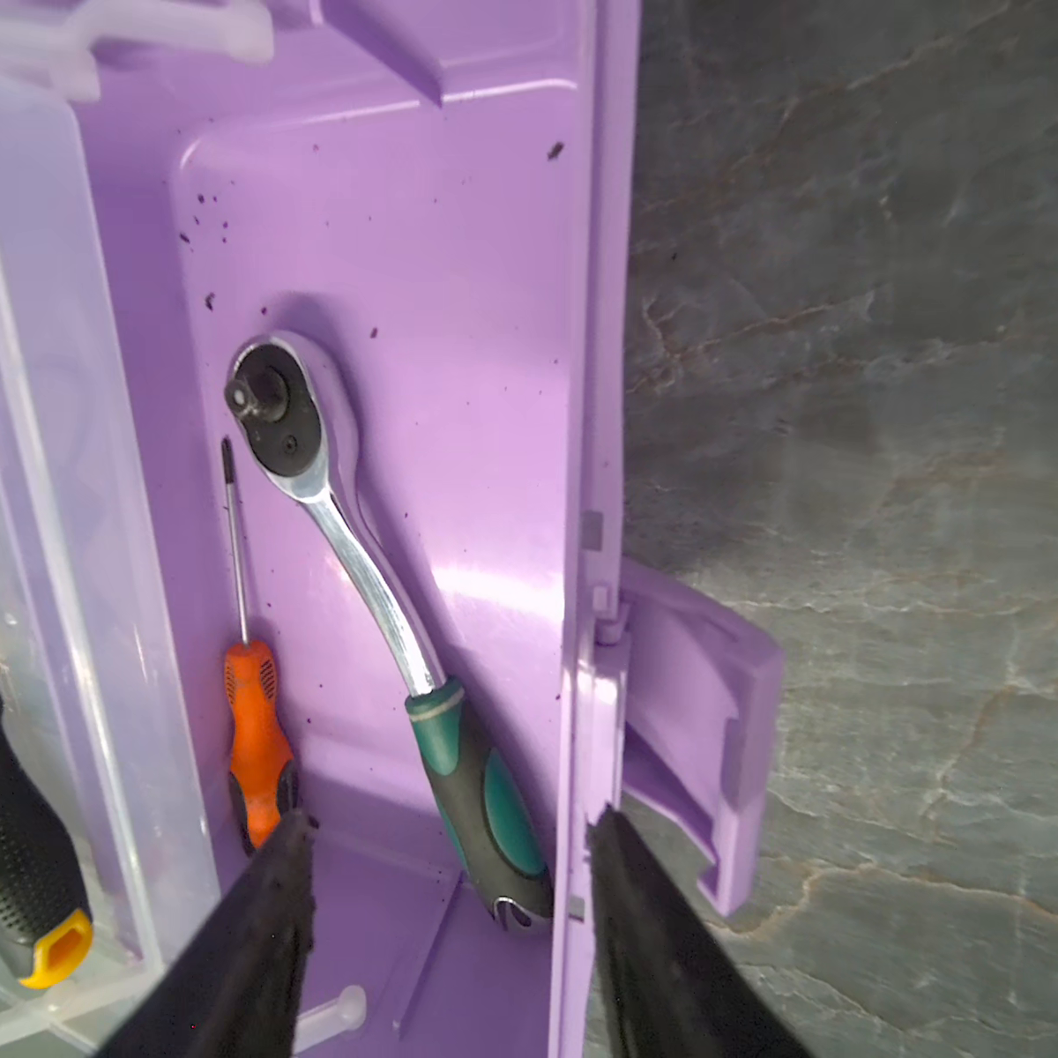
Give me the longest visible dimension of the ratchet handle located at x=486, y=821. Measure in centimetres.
Probably 7.8 centimetres.

